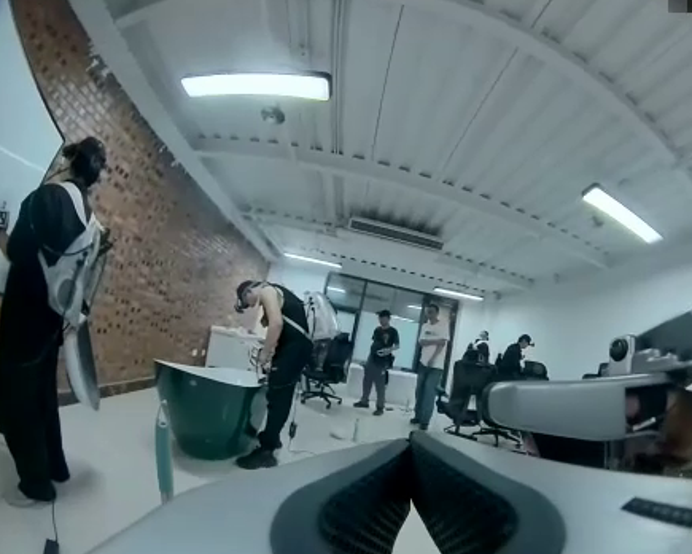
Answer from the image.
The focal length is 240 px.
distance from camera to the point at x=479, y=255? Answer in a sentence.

From the look of it, the point at x=479, y=255 is 3.76 meters from the camera.

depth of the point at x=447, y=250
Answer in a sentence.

The z-distance from the camera to the point at x=447, y=250 is 3.96 meters.

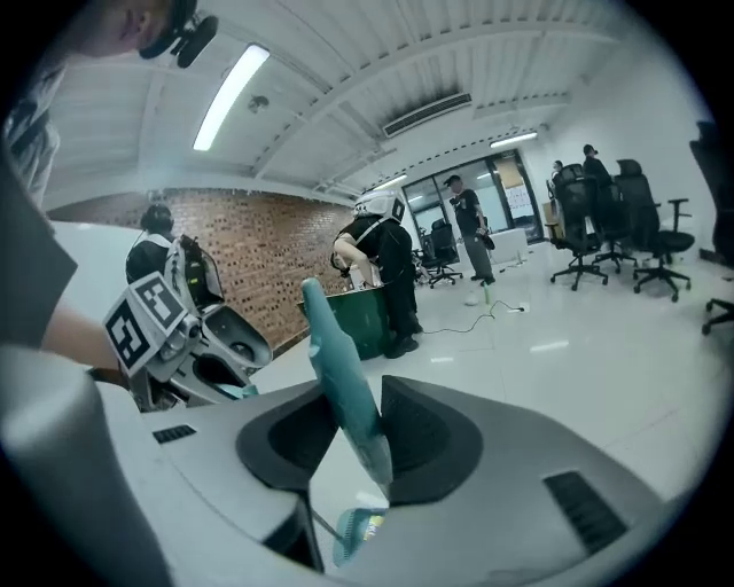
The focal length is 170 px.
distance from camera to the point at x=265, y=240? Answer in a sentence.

From the look of it, the point at x=265, y=240 is 2.28 meters from the camera.

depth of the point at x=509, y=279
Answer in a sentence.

The z-distance from the camera to the point at x=509, y=279 is 1.96 meters.

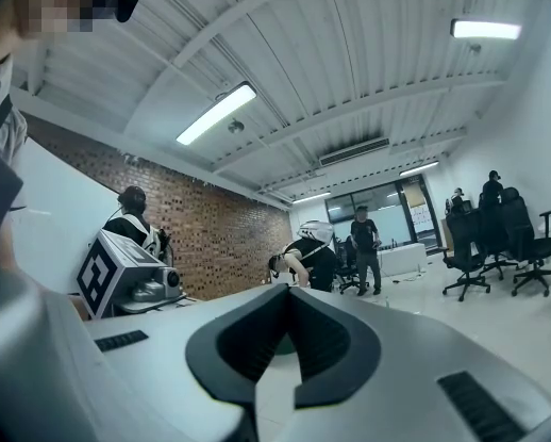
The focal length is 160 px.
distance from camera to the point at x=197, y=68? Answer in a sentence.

From the look of it, the point at x=197, y=68 is 1.14 meters from the camera.

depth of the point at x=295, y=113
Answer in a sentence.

The z-distance from the camera to the point at x=295, y=113 is 1.98 meters.

